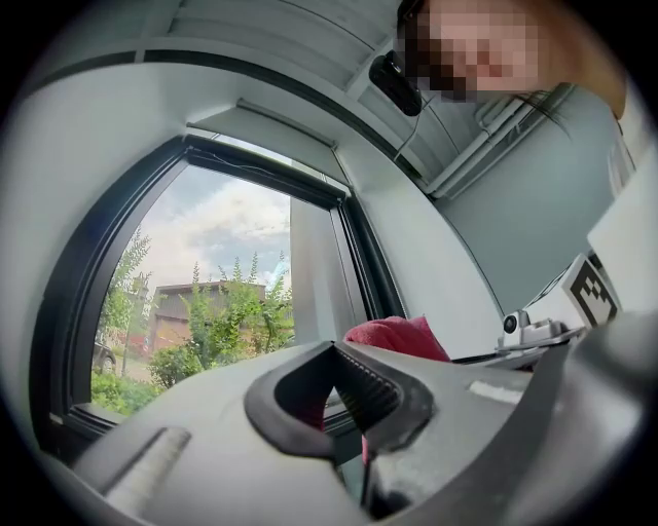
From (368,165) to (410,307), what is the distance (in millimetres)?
646

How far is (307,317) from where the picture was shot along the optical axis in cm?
93.7

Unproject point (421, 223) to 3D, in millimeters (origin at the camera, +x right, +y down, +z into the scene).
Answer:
(270, -119, 416)

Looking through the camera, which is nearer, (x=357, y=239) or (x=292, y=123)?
(x=357, y=239)

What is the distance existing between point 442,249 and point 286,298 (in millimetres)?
2433

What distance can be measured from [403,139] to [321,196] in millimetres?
1258

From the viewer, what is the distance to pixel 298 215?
1454mm

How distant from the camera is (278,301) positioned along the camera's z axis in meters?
2.392

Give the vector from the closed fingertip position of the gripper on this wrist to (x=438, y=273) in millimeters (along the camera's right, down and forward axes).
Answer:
(273, -26, 245)

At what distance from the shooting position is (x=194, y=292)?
1804 millimetres

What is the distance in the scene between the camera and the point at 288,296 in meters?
2.500

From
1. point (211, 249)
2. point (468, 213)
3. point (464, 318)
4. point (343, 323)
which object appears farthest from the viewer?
point (211, 249)

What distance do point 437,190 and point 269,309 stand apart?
9.108 feet

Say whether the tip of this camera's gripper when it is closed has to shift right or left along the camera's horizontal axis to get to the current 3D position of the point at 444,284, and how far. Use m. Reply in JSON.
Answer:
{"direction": "right", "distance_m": 0.279}

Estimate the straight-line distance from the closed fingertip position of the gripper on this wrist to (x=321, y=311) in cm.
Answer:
72.1

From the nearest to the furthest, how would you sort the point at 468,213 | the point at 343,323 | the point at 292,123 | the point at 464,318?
1. the point at 464,318
2. the point at 343,323
3. the point at 292,123
4. the point at 468,213

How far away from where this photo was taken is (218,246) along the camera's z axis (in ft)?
6.870

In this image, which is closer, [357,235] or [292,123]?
[357,235]

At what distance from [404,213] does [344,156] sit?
654 millimetres

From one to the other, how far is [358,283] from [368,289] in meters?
0.043

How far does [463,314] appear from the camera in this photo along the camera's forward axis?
0.284 m

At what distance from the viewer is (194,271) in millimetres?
1885

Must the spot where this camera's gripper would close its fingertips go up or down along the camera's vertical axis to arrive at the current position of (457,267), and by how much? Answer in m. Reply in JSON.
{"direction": "up", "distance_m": 0.043}

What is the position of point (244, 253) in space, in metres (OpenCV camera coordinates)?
(-1.388, -0.162, 2.311)

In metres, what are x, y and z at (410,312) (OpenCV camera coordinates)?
(0.228, 0.141, 0.401)

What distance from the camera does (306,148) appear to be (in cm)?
70.1

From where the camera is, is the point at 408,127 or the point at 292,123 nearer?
the point at 292,123
